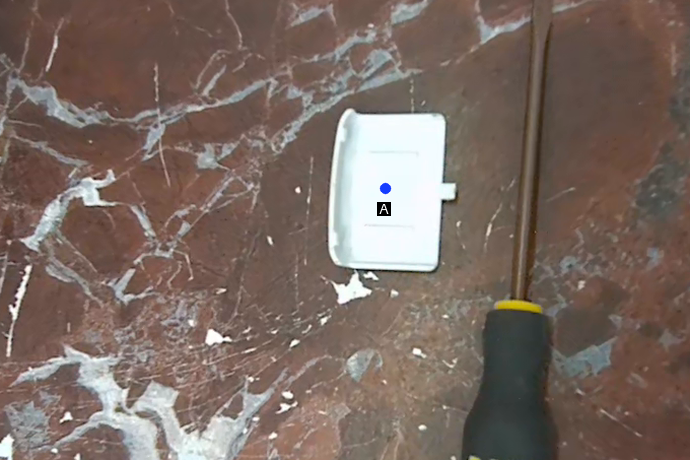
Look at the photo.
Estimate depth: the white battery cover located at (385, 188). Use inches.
8.9 inches
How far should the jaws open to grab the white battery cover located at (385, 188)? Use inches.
1.6 inches
